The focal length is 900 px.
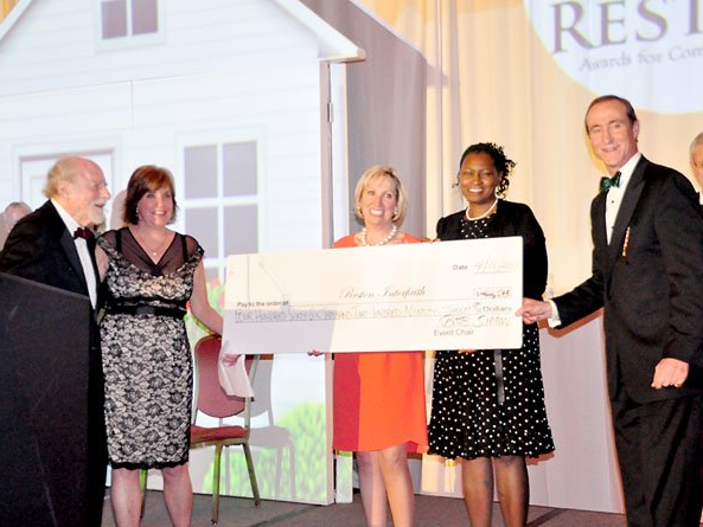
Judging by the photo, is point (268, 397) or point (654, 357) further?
point (268, 397)

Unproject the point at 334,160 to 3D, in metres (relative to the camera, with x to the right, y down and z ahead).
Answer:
(-0.11, -0.67, 5.83)

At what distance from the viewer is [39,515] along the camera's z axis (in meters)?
1.56

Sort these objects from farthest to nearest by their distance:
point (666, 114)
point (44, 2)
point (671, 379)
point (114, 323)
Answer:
point (44, 2)
point (666, 114)
point (114, 323)
point (671, 379)

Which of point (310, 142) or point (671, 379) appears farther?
point (310, 142)

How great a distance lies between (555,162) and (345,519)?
248 cm

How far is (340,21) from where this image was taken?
596cm

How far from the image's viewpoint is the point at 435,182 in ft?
19.1

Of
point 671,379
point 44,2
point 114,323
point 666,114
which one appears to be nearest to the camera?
point 671,379

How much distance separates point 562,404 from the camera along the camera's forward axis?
5.42m

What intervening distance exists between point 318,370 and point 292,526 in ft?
3.31

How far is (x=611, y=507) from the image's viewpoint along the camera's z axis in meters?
5.33

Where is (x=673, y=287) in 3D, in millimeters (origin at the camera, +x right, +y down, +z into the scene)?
(1008, 74, 2801)

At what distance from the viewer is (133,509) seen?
4.02 meters

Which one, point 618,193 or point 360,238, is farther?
point 360,238

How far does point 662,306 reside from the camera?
2.85 metres

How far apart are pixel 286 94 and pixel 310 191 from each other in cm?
66

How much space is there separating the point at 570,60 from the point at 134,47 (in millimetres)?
2942

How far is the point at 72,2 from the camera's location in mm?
6402

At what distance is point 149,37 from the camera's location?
617cm

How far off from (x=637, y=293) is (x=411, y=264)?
1.08 meters

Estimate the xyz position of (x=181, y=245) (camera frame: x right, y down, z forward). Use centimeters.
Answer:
(-78, -8, 410)

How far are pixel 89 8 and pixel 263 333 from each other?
3535 mm
